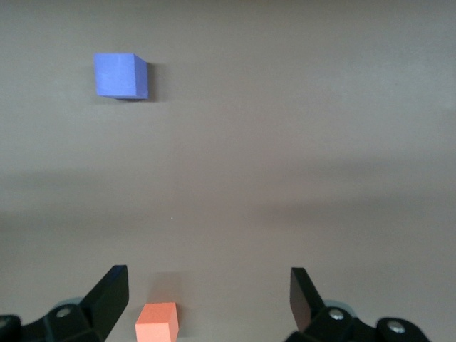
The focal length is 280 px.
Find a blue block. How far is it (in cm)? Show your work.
Position in the image: (121, 73)
Edges: (95, 75), (147, 75)
Apparent size = 147 - 95 = 52 px
Actual size ≈ 7.8 cm
Depth = focal length * actual size / apparent size = 280 * 7.8 / 52 = 42.0 cm
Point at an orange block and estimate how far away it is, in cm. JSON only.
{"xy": [157, 325], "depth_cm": 48.7}
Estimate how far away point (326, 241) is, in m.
0.516
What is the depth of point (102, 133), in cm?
48.0
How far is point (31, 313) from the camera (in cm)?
54.7
